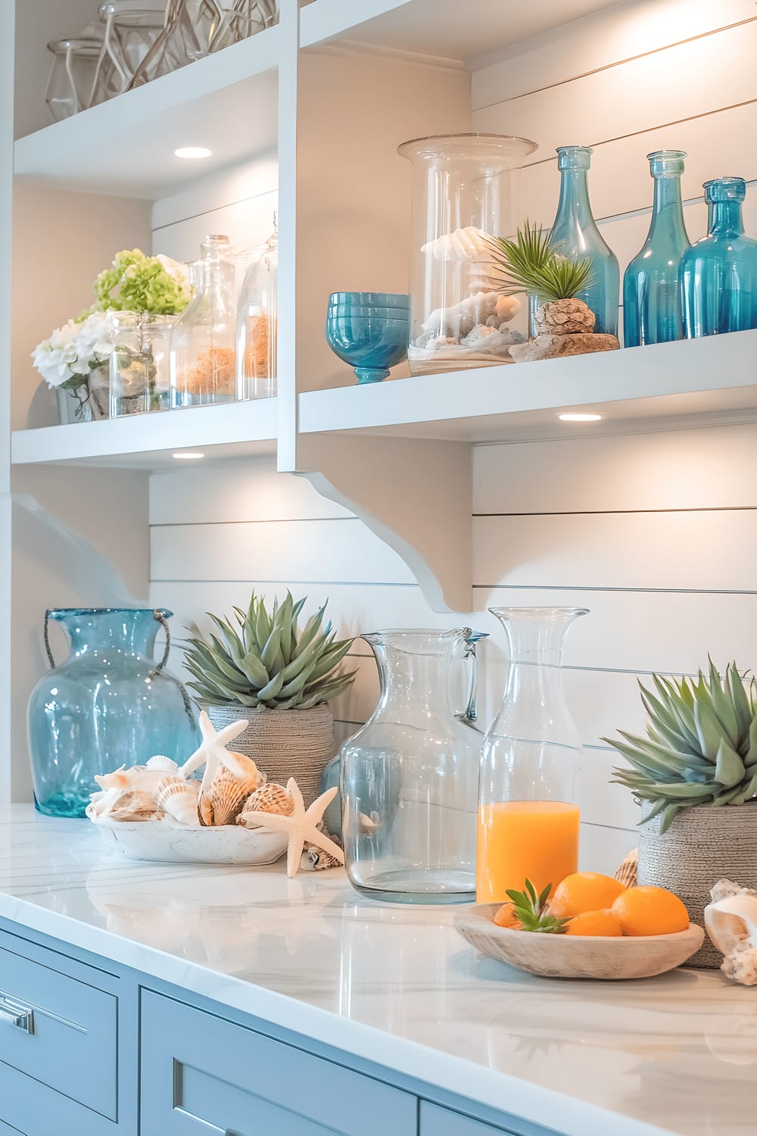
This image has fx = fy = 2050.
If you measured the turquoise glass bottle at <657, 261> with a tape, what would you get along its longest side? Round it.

about 0.2 m

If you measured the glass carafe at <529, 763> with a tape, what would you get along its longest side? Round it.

about 0.3 m

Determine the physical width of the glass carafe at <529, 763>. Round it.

about 0.1 m

